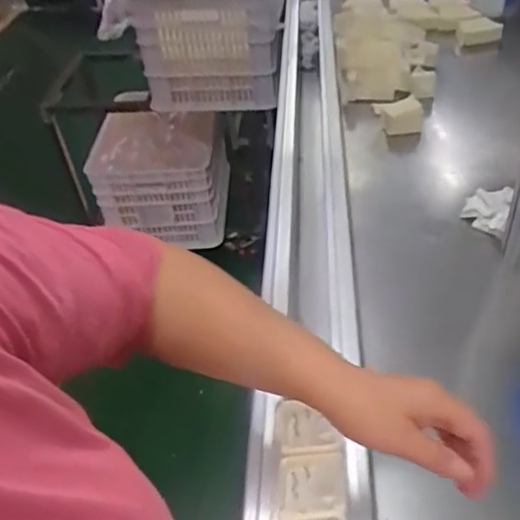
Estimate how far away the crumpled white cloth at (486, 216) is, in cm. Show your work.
Edge pixels: (509, 186), (489, 235)
True size ≈ 8.6 cm
Size in pixels = √((509 - 489)² + (235 - 186)²) = 53 px
Focal length ≈ 560 px
Distance from the camera = focal length · true size / size in pixels = 560 · 8.6 / 53 = 90.9 cm
